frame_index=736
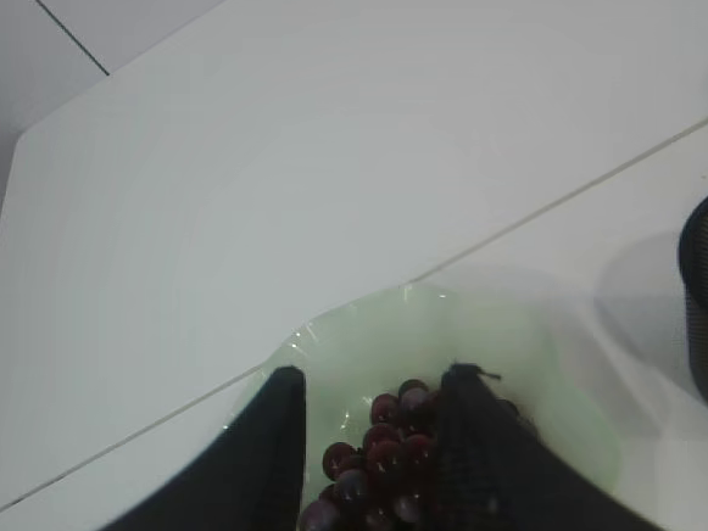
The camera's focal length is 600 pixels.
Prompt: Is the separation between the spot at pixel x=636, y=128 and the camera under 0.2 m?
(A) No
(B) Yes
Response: (A)

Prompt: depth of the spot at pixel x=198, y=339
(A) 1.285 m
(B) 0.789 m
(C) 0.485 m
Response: (C)

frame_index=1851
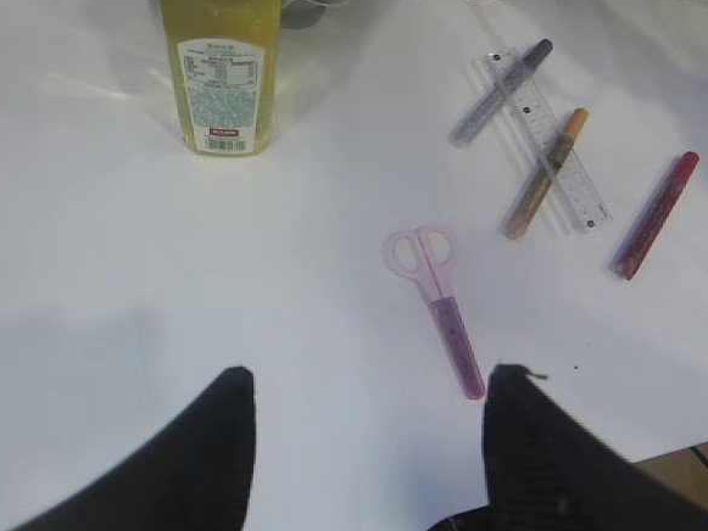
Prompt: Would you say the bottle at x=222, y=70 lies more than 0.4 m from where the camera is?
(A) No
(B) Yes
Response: (A)

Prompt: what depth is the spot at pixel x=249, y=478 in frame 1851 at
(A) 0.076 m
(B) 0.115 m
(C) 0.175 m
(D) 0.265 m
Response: (B)

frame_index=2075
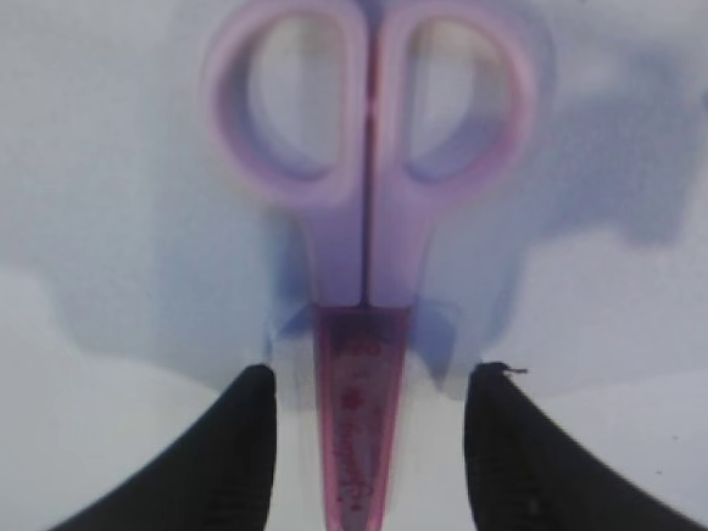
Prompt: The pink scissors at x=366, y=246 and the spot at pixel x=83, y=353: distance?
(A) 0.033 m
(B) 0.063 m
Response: (B)

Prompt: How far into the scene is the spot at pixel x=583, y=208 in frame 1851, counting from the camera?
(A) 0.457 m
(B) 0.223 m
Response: (A)

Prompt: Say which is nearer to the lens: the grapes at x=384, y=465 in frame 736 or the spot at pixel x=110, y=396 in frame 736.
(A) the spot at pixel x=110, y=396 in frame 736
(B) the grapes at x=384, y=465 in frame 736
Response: (B)

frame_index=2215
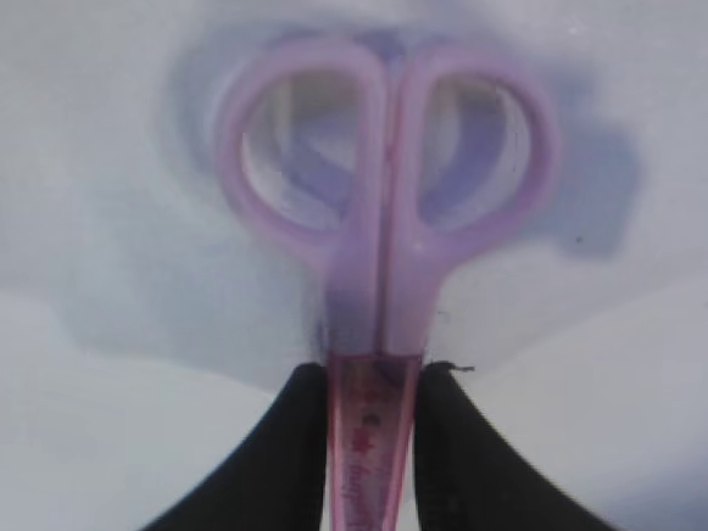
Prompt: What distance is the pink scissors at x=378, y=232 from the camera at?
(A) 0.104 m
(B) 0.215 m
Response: (A)

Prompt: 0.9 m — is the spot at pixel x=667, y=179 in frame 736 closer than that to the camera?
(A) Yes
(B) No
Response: (A)

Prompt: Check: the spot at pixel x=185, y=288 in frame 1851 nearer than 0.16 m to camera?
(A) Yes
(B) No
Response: (B)

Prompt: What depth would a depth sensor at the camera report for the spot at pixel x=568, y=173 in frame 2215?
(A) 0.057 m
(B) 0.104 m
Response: (B)

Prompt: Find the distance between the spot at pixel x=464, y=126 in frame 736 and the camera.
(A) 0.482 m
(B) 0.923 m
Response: (A)

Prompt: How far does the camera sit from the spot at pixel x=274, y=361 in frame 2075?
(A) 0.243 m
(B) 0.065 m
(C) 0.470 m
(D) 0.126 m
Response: (D)

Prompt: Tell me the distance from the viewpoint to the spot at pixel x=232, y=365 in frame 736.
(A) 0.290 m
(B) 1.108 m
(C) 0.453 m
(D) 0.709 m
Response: (C)

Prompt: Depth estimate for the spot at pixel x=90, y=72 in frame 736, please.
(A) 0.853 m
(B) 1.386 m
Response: (A)

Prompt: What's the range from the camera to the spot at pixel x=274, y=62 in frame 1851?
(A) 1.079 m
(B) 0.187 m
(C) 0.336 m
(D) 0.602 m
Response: (C)

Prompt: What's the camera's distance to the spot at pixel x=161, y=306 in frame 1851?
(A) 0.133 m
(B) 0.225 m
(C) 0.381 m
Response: (C)

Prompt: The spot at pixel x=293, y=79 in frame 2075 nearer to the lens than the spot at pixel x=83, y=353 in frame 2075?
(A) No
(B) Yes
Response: (B)

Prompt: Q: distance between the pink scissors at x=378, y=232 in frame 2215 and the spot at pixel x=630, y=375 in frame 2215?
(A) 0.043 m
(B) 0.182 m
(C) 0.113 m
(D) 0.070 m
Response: (D)

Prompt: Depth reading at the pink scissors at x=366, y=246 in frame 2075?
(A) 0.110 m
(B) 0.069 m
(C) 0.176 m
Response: (A)

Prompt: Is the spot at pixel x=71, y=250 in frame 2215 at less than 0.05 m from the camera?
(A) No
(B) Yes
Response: (A)

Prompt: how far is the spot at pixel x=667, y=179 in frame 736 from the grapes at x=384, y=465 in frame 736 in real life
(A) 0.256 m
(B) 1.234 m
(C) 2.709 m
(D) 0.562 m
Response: (A)

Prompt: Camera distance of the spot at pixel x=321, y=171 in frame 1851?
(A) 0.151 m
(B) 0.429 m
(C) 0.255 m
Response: (B)

